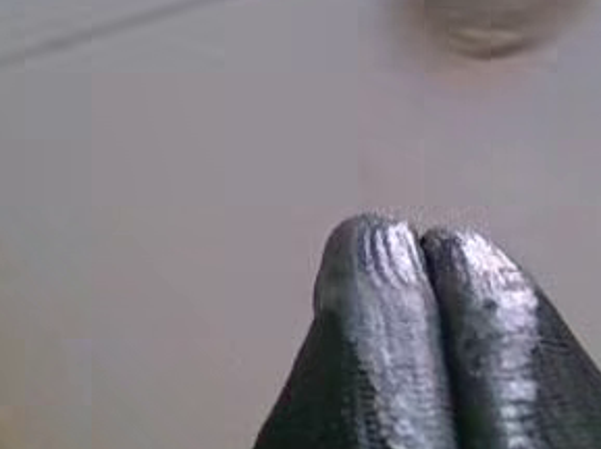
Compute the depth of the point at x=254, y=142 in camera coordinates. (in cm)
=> 36.5
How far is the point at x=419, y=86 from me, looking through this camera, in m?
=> 0.346
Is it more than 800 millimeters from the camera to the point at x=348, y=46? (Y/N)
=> N
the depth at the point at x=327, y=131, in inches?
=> 14.1
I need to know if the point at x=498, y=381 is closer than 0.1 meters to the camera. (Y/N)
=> Y
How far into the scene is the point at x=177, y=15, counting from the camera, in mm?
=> 346
